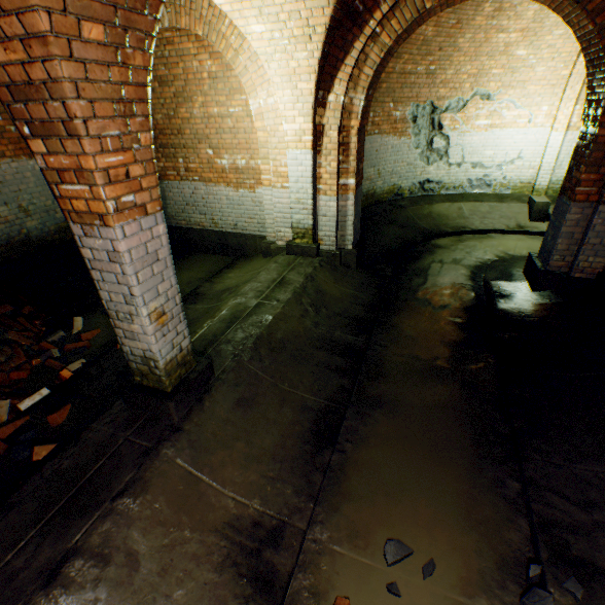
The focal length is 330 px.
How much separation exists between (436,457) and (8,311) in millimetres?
6035

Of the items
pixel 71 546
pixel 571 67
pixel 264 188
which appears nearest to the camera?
pixel 71 546

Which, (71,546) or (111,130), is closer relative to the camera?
(111,130)

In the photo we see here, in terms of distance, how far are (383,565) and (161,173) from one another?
786cm

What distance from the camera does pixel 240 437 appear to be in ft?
10.3

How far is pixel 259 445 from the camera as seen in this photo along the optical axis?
124 inches

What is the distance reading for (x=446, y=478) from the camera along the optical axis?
299 centimetres

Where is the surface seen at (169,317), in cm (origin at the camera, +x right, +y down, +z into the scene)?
(-117, 13, 290)

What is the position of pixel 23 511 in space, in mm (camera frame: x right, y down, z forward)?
(-2017, 1510, 2411)

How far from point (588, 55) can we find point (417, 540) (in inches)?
241

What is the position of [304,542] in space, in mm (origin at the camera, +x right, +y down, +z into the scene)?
(12, 1881, 2599)

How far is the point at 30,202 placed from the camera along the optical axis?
6158mm

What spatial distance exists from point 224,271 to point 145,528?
489 centimetres

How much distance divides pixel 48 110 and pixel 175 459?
2614mm

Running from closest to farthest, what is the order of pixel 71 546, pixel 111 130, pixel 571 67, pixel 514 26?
pixel 111 130
pixel 71 546
pixel 514 26
pixel 571 67

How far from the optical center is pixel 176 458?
9.21 feet

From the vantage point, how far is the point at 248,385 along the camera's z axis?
142 inches

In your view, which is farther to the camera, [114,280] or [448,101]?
[448,101]

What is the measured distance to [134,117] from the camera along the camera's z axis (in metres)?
2.18

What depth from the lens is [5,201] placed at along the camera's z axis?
5801 millimetres

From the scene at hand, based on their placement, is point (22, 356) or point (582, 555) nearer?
point (582, 555)

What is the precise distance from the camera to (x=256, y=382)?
3.69 meters

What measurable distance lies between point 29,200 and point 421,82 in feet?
28.5
